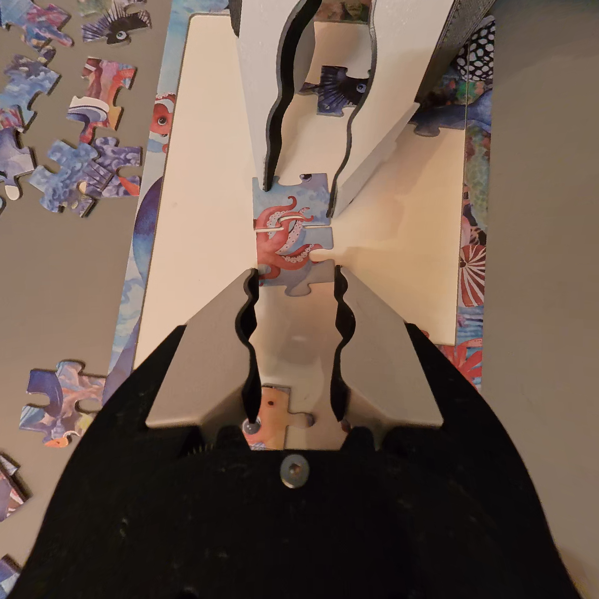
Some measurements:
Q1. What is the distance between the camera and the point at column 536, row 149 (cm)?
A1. 15.7 cm

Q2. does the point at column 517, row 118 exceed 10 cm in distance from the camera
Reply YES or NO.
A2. YES

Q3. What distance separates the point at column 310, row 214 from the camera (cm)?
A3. 15.7 cm

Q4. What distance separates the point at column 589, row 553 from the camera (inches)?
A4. 5.3 in

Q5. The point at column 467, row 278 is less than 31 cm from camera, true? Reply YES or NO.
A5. YES

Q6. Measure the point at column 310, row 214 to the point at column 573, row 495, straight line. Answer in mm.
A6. 216 mm

